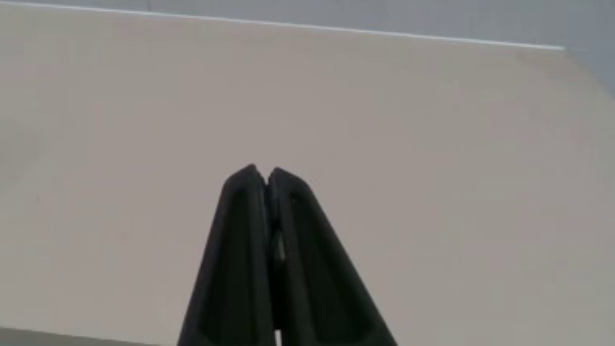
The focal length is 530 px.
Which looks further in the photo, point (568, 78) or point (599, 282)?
point (568, 78)

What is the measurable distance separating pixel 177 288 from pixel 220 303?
0.29 metres

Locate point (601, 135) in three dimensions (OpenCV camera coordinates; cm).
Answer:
(30.0, -3.8, 59.5)

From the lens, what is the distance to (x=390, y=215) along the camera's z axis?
45.2 cm

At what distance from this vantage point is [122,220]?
402 mm

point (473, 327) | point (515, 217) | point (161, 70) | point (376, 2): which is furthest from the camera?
point (376, 2)

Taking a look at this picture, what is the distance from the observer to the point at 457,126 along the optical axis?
572 millimetres

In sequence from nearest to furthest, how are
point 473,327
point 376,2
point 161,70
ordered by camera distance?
1. point 473,327
2. point 161,70
3. point 376,2

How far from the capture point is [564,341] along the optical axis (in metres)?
0.38

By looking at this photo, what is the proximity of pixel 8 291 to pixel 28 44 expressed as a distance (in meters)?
0.40

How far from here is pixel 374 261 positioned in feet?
1.34

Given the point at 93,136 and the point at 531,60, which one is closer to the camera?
the point at 93,136

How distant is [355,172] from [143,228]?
199mm

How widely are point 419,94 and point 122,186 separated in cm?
35.0

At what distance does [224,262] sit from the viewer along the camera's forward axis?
0.289 feet

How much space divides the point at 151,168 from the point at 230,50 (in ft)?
0.80

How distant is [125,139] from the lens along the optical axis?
48.5cm

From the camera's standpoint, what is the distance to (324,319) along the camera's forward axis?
8.0 centimetres

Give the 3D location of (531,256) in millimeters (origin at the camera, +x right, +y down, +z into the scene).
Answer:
(174, 67, 440)

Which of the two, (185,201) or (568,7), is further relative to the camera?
(568,7)

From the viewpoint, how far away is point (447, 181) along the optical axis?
49.7cm

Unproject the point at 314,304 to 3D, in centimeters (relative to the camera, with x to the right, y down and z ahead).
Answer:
(0.1, 2.1, 8.2)

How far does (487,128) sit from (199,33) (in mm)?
367
